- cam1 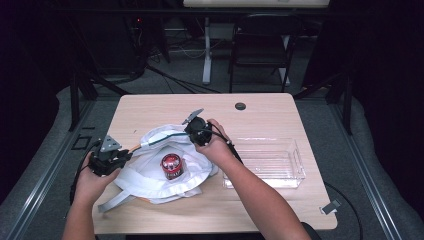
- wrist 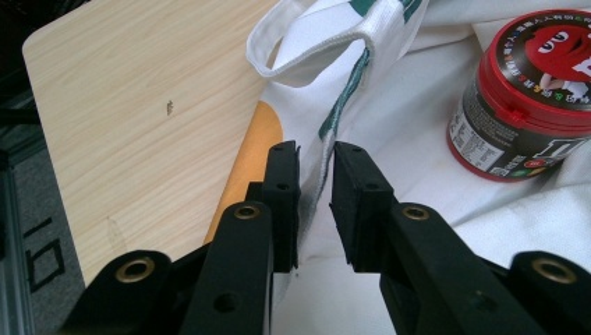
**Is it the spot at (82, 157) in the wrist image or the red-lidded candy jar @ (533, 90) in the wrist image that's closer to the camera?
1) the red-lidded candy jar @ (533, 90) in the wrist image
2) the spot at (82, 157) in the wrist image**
1

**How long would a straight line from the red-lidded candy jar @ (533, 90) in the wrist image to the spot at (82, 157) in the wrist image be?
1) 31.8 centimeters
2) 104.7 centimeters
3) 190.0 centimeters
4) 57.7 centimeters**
1

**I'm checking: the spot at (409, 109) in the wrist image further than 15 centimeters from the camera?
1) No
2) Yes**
2

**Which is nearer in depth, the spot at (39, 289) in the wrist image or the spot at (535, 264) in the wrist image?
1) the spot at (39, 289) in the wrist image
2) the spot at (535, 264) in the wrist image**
2

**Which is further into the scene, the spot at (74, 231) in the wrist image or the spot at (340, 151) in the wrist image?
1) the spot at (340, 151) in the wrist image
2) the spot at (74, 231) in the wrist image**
2

